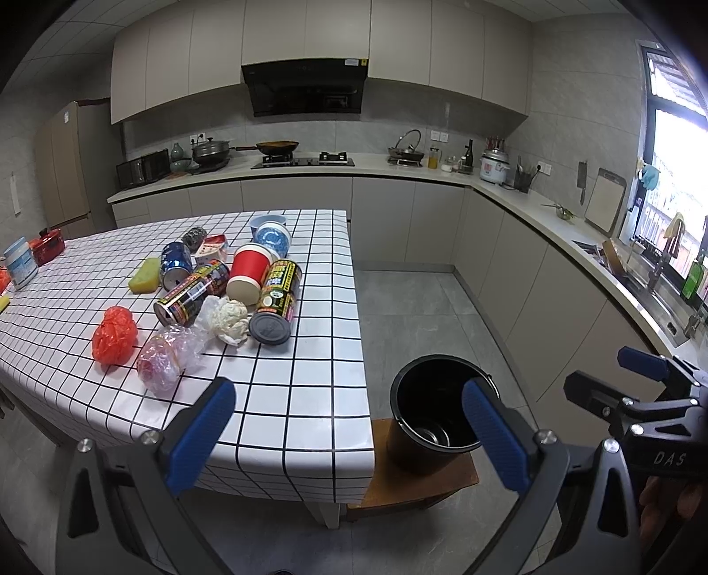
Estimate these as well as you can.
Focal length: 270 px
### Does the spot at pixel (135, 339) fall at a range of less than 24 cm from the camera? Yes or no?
no

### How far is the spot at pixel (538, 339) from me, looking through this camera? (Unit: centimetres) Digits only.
110.1

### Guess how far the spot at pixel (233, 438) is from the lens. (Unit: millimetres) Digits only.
224

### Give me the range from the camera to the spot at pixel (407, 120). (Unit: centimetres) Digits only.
188.8

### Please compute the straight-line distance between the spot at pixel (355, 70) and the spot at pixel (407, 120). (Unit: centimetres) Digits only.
67.3

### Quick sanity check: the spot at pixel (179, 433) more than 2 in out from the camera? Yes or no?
yes

